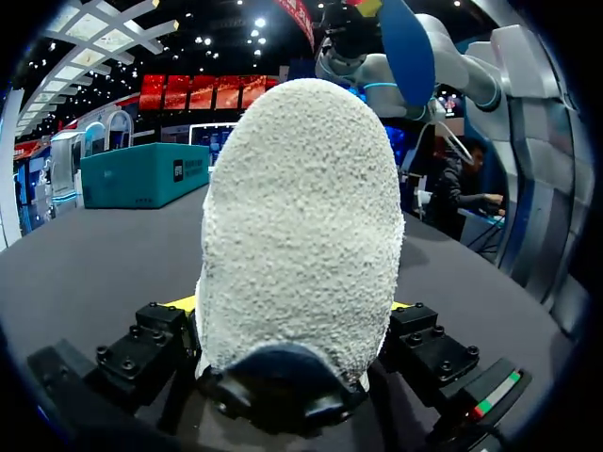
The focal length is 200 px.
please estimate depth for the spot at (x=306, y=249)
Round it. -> about 5 cm
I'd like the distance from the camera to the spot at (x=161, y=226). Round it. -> about 27 cm
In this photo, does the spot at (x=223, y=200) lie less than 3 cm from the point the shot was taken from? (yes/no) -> no
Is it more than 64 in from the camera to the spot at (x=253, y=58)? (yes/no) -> yes
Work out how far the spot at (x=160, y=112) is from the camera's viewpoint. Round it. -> about 365 cm
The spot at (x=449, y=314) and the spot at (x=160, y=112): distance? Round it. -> about 585 cm
